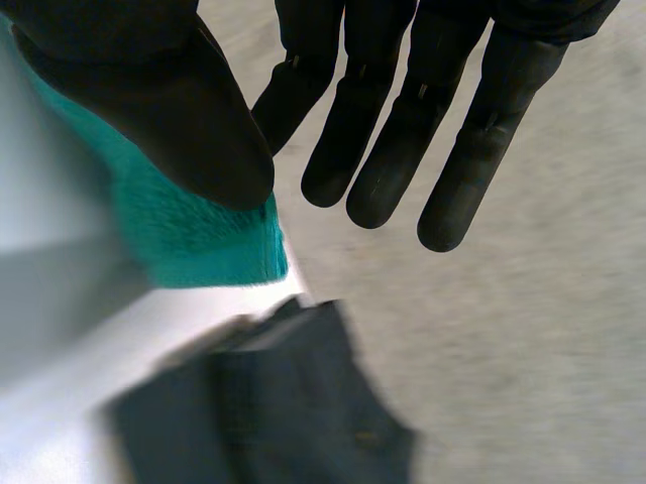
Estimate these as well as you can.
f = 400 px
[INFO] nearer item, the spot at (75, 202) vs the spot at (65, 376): the spot at (65, 376)
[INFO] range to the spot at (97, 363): 0.30 meters
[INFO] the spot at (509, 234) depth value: 0.61 meters
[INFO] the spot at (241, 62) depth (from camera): 0.68 meters
